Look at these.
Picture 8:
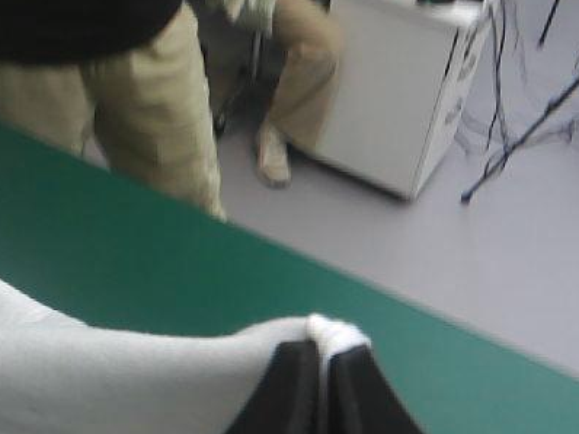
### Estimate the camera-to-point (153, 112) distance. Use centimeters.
about 105.3 centimeters

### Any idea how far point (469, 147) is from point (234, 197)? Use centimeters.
about 86.6 centimeters

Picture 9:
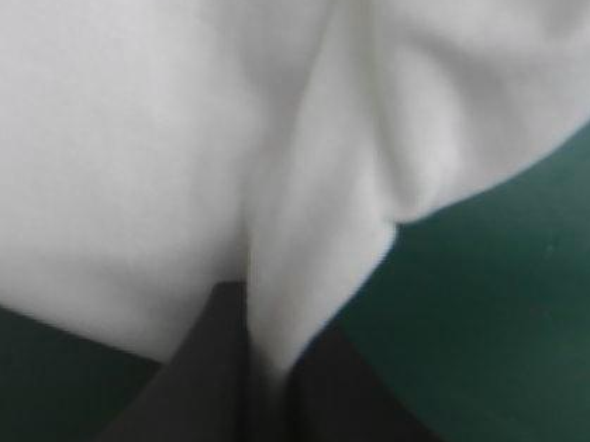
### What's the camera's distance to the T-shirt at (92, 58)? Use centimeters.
about 10.7 centimeters

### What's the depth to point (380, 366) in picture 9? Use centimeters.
about 12.3 centimeters

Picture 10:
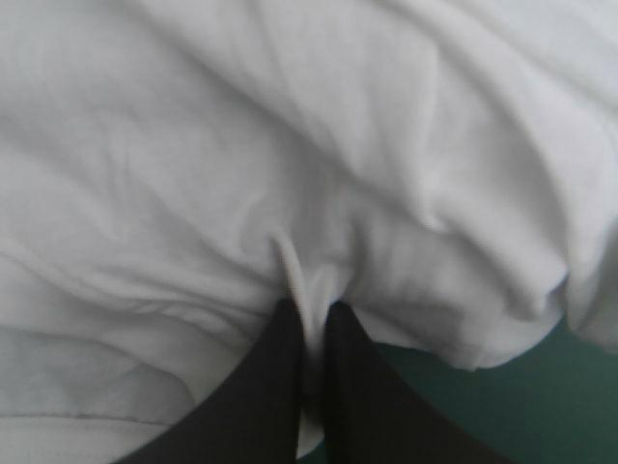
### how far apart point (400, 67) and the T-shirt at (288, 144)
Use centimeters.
about 2.8 centimeters

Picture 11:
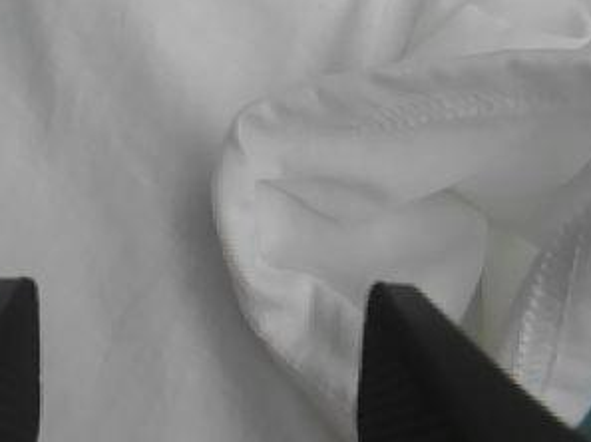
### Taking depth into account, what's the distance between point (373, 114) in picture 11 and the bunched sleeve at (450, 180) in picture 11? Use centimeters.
about 2.6 centimeters

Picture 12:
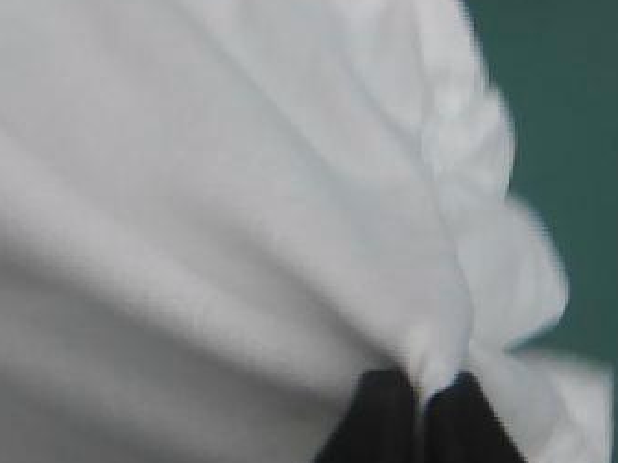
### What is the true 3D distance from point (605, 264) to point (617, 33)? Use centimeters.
about 10.0 centimeters

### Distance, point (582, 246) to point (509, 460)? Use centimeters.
about 27.0 centimeters

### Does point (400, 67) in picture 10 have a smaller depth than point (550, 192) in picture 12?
yes

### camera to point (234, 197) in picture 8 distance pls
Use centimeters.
about 210.0 centimeters

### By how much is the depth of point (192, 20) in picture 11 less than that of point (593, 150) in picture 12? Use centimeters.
12.1 centimeters

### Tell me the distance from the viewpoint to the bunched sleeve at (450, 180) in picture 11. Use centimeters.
about 23.3 centimeters

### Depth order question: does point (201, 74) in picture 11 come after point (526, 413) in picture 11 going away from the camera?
yes

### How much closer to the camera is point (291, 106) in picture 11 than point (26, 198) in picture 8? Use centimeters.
62.1 centimeters

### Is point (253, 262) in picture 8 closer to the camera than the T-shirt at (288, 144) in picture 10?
no

